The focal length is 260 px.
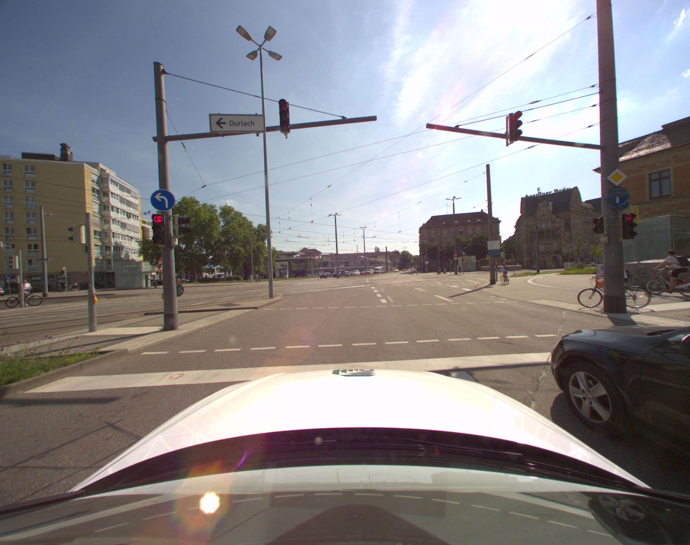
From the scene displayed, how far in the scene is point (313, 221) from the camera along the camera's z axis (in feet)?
67.9

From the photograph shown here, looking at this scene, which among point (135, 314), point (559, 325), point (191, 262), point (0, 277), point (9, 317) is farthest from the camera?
point (191, 262)

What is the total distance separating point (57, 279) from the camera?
150 ft

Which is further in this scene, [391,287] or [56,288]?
[56,288]

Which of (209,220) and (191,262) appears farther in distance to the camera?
(191,262)

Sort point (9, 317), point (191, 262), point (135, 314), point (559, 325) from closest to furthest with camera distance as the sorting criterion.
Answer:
point (559, 325) → point (135, 314) → point (9, 317) → point (191, 262)

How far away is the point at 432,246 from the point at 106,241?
7790 centimetres

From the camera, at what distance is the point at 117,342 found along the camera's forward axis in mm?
6129

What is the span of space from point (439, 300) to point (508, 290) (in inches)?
253

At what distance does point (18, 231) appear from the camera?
4436 cm

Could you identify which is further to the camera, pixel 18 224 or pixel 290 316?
pixel 18 224

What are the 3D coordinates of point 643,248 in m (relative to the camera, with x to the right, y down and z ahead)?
(20.77, -1.54, 18.27)

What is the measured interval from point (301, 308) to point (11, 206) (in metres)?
66.4

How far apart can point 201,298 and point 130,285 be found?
31900mm

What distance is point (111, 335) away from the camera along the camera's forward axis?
6876mm

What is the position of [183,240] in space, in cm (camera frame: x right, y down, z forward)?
(-3613, -643, 5618)

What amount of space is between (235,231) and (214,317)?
60.5 meters

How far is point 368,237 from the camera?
1234 inches

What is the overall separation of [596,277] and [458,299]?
530cm

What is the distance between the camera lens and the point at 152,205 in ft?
23.1

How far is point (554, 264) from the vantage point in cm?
7819

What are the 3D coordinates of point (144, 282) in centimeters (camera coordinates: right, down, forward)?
(-3286, 182, 4124)

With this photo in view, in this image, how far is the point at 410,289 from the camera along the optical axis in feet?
66.6
